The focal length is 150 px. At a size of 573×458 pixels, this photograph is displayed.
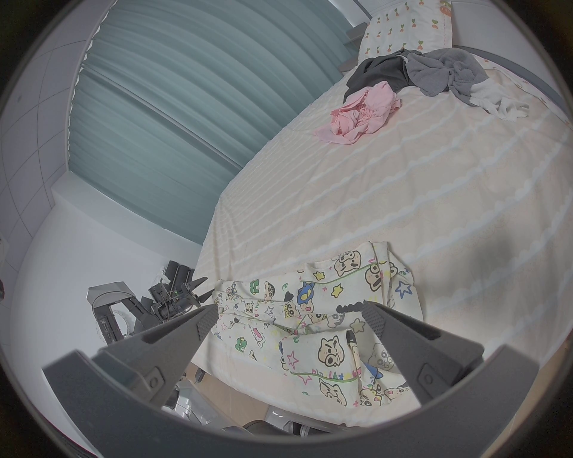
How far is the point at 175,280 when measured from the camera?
1894 millimetres

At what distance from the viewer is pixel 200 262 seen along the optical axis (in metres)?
1.012

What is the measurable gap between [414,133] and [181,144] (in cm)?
180.2

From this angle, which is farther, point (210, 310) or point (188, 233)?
point (188, 233)

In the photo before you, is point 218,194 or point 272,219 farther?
point 218,194

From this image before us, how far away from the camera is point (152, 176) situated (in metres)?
1.435

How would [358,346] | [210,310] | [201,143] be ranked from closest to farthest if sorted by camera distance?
[210,310], [358,346], [201,143]

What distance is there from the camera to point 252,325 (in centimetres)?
33.0

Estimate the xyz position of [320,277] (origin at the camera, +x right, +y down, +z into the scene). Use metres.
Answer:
(0.061, 0.086, 0.265)

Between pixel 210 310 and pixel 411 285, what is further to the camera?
pixel 411 285

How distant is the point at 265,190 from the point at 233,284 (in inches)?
16.99

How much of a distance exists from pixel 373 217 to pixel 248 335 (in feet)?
1.261

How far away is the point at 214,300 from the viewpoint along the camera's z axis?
1.715ft

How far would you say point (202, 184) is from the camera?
1638mm

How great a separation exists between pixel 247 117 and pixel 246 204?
957mm

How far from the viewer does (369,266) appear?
0.658 feet

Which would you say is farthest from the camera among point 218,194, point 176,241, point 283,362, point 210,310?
point 176,241

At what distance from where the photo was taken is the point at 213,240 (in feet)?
3.025

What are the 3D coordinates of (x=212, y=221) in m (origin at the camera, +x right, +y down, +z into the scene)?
(-0.626, -0.061, 1.240)

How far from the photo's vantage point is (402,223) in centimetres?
21.5

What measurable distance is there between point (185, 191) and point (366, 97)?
1.994 meters

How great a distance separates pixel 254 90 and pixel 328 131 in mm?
1040

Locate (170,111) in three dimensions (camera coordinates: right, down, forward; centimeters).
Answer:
(-107.3, -109.1, 99.5)
